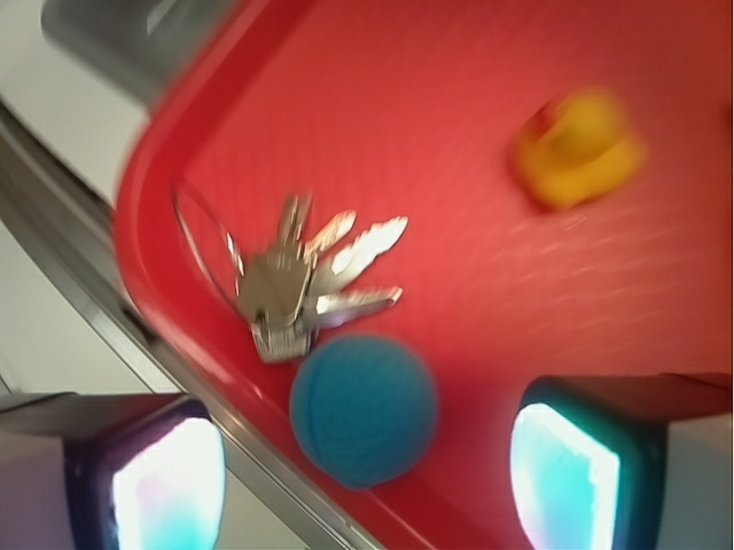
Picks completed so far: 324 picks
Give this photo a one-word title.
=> Tray
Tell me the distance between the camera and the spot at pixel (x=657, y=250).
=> 115 millimetres.
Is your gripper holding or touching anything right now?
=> No, there is nothing between the gripper's fingers.
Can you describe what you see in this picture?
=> A bunch of keys, a blue ball and a yellow toy duck lie in a red tray, with two glowing gripper fingers at the bottom of the view.
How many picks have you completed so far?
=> I have completed 324 picks so far.
